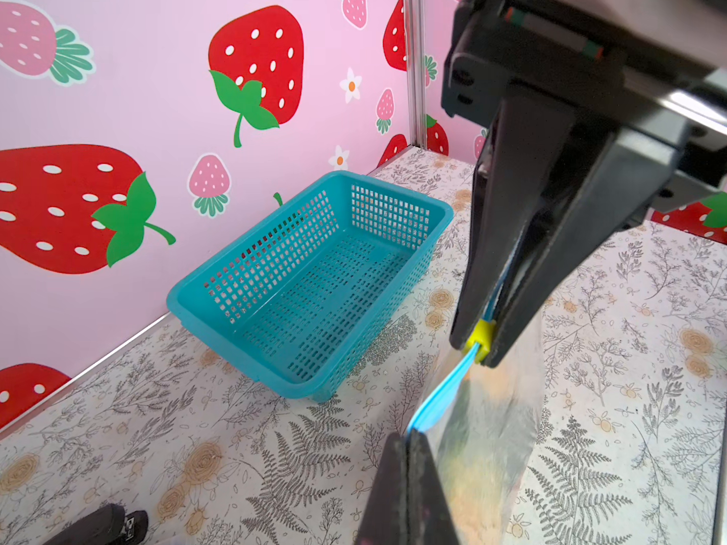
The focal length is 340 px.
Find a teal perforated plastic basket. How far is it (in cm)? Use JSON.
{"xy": [304, 277], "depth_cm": 60.1}
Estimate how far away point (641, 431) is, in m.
0.40
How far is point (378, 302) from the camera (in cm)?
42.0
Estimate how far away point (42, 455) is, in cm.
41.9
